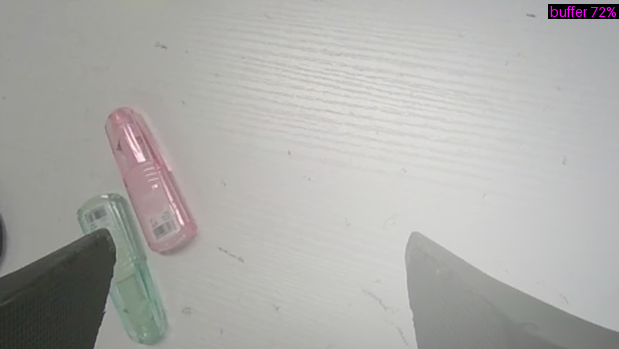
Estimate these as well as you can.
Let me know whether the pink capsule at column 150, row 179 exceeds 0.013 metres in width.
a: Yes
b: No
a
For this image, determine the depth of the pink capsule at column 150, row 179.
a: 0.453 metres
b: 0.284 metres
b
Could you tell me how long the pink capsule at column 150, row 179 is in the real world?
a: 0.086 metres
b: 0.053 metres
a
